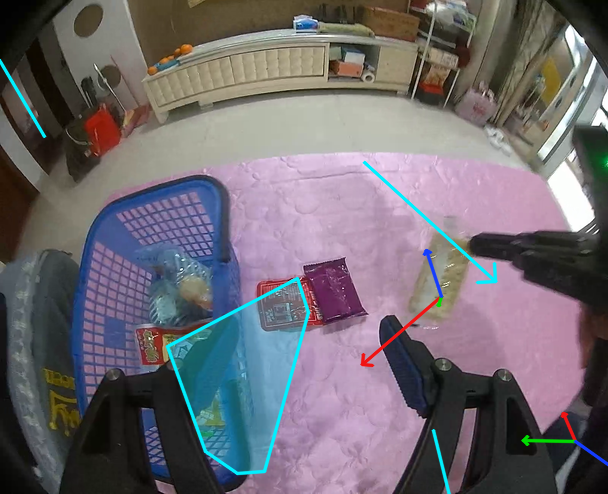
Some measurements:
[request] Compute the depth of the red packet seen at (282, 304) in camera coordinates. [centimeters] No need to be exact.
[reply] 26 cm.
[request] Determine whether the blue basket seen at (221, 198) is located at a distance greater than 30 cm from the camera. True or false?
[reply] False.
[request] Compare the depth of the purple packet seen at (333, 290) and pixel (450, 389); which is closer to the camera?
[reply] Pixel (450, 389).
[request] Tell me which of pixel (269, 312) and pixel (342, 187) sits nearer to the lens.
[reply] Pixel (269, 312).
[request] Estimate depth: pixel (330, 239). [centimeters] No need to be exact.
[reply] 29 cm.
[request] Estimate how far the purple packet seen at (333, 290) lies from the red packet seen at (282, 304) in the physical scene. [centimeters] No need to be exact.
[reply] 6 cm.
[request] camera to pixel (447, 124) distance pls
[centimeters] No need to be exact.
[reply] 112 cm.
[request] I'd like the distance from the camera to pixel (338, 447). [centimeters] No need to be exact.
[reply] 19 cm.
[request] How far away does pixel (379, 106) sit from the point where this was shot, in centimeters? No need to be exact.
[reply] 114 cm.
